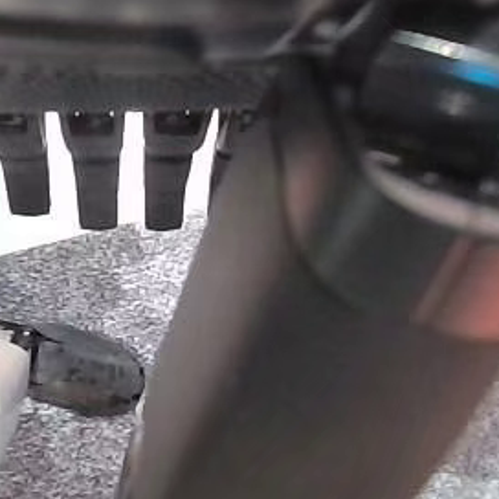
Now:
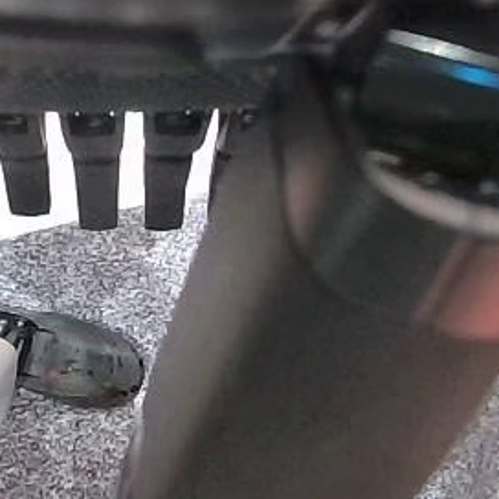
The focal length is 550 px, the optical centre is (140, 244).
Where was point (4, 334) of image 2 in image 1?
[14, 342]
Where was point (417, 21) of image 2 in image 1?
on the gripper
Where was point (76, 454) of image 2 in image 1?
[79, 461]
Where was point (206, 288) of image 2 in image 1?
on the gripper
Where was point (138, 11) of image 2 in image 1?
on the gripper
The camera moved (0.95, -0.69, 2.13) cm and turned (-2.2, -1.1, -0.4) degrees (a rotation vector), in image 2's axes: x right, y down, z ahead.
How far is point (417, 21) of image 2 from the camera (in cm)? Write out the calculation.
Same point in image 1: it moves with the camera, so can't triangulate
Depth ≈ 5.0 cm
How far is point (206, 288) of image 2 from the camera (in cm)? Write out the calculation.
Same point in image 1: it moves with the camera, so can't triangulate
Depth ≈ 7.0 cm
